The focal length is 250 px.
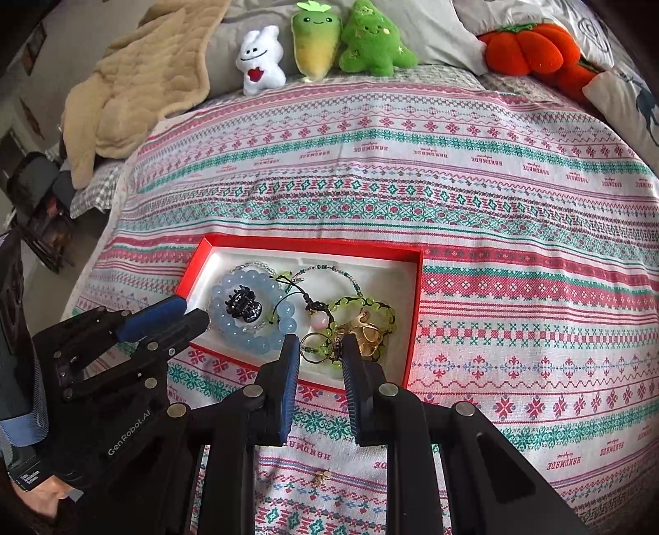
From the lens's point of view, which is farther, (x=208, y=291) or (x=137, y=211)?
(x=137, y=211)

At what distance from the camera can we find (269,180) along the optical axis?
10.95 inches

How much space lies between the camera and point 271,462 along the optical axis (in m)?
0.150

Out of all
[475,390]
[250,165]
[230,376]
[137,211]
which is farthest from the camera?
[137,211]

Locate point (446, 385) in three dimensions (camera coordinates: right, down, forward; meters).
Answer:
(0.088, 0.076, 0.152)

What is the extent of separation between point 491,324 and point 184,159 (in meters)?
0.520

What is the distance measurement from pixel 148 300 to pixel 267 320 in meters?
0.173

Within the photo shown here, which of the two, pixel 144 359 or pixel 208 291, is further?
pixel 208 291

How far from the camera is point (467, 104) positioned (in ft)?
0.821

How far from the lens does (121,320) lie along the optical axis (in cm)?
14.1

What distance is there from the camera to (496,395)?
13.1 cm

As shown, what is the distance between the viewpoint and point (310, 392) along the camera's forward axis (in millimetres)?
177

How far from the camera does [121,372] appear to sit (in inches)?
3.95

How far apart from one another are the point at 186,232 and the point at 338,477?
31.1 cm

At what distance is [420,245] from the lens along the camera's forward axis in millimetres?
203

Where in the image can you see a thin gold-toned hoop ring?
(315, 348)

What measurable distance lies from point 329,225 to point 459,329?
146mm

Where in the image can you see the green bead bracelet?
[381,308]

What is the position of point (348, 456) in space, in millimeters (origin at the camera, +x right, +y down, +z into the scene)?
(18, 120, 139)
